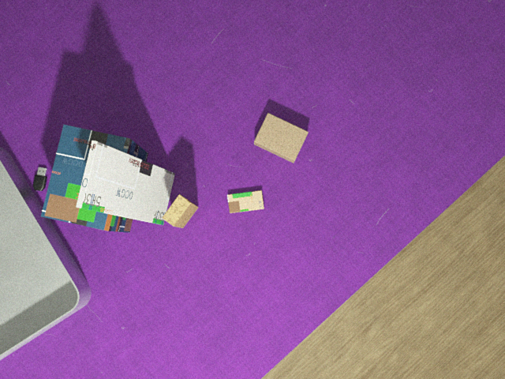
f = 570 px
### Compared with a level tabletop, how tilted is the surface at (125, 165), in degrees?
72

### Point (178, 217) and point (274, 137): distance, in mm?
192

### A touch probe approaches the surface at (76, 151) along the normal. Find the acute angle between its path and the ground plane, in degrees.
90

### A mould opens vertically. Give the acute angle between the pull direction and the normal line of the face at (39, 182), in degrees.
1

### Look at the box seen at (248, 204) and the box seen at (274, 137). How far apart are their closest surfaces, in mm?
59

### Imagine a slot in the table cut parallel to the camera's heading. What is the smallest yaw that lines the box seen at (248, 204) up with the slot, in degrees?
87

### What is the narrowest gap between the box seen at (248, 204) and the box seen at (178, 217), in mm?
45

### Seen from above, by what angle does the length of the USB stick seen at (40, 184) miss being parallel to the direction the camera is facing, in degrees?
14

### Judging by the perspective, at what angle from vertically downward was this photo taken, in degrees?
5

